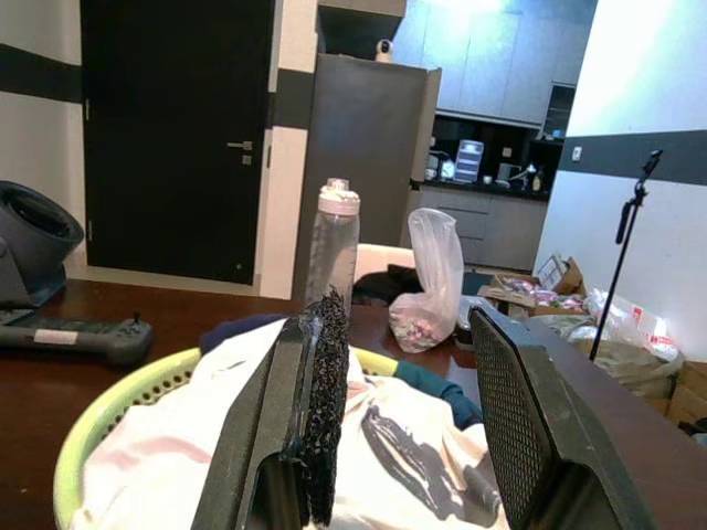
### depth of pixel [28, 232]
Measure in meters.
Roughly 0.669 m

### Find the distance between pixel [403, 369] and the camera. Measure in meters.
Roughly 0.448 m

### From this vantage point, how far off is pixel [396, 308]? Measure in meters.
Roughly 0.795 m

